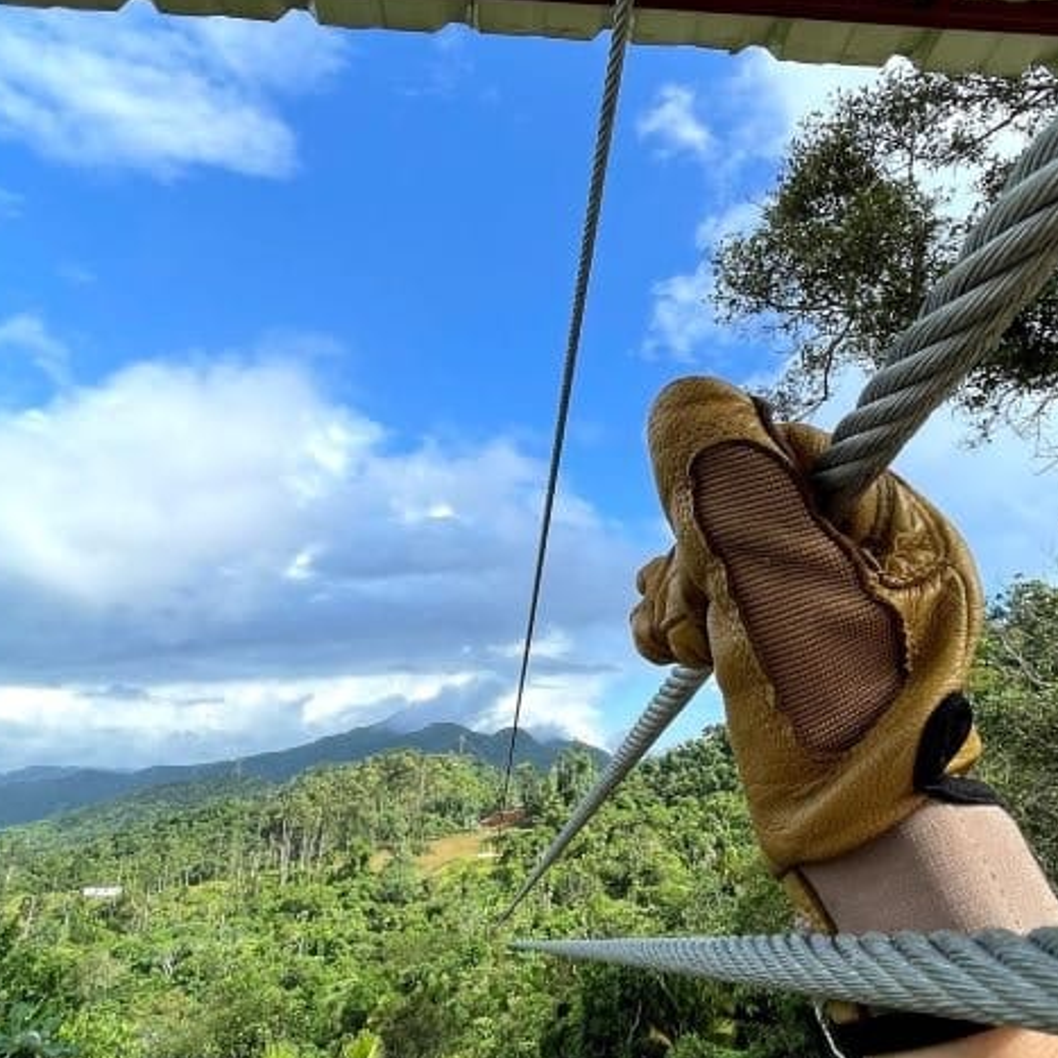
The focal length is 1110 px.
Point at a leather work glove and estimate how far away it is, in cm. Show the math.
Location: (832, 673)
Edges: (687, 379), (963, 1027)
Span in the image = √((963 - 687)² + (1027 - 379)²) = 704 px
Actual span ≈ 19.0 cm
Depth = focal length · actual span / span in the image = 1110 · 19.0 / 704 = 30.0 cm
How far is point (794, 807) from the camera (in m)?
0.29
